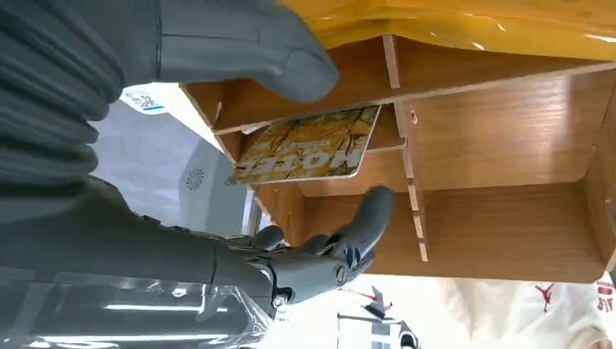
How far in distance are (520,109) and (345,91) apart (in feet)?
0.346

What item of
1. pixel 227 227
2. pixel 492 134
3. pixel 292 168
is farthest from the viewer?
pixel 227 227

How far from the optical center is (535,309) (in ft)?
1.986

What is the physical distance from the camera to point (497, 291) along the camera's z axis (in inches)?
24.16

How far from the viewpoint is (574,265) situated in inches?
7.29

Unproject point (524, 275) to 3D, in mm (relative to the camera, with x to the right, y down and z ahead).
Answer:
(134, 61, 192)

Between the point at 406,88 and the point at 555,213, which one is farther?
the point at 555,213

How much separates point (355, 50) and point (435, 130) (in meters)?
0.079

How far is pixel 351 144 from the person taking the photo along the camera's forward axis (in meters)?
0.117

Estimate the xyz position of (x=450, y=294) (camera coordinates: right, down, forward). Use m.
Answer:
(0.286, 0.236, 0.627)

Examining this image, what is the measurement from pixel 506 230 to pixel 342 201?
4.60 inches

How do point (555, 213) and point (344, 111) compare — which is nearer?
point (344, 111)

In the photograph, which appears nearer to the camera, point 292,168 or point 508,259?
point 292,168

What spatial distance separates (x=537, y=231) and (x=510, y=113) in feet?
0.265

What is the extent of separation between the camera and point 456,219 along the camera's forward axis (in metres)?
0.220

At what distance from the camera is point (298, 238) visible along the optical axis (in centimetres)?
25.5

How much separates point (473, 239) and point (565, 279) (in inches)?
2.06

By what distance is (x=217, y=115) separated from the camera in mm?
174

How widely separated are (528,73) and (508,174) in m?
0.114

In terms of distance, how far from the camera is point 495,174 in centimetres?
21.0

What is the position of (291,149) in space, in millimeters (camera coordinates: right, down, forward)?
(-7, -11, 130)

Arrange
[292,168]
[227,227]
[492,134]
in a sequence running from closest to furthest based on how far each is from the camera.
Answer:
1. [292,168]
2. [492,134]
3. [227,227]

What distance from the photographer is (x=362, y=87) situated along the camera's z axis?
0.139 metres
